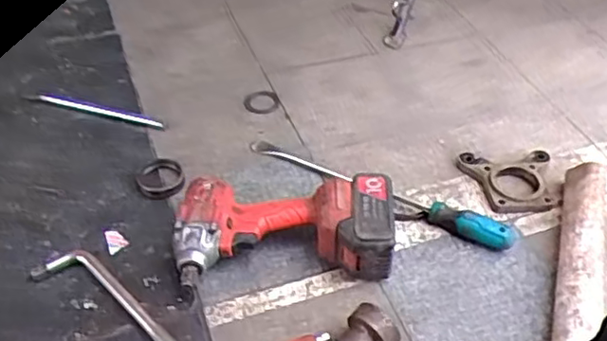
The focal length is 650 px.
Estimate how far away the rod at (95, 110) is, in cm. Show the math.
Opposite edges: (38, 95), (164, 125)
Actual span across the view ≈ 18.5 cm
Span in pixels = sqrt((164 - 38)^2 + (125 - 95)^2) = 130 px
Depth = focal length * actual span / span in pixels = 650 * 18.5 / 130 = 92.5 cm
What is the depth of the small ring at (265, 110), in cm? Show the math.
Opposite edges: (242, 102), (279, 102)
Actual span across the view ≈ 5.6 cm
Span in pixels = 279 - 242 = 37 px
Depth = focal length * actual span / span in pixels = 650 * 5.6 / 37 = 98.4 cm
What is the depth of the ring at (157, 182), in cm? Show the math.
Opposite edges: (135, 179), (185, 179)
Actual span across the view ≈ 6.5 cm
Span in pixels = 185 - 135 = 50 px
Depth = focal length * actual span / span in pixels = 650 * 6.5 / 50 = 84.5 cm
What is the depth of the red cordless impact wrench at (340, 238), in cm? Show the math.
Opposite edges: (173, 234), (394, 224)
Actual span across the view ≈ 25.4 cm
Span in pixels = sqrt((394 - 173)^2 + (234 - 224)^2) = 221 px
Depth = focal length * actual span / span in pixels = 650 * 25.4 / 221 = 74.7 cm
